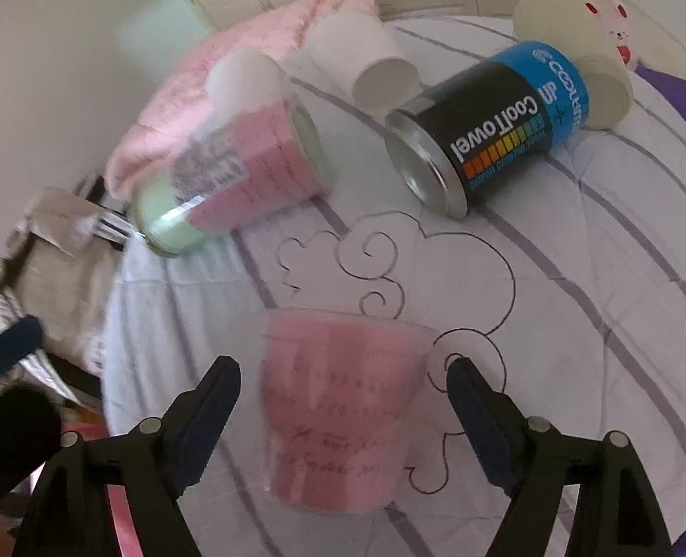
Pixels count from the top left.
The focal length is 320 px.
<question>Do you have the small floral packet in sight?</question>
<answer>no</answer>
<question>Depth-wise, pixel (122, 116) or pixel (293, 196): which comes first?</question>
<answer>pixel (293, 196)</answer>
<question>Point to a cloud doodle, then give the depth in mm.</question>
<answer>(399, 261), 159 mm</answer>
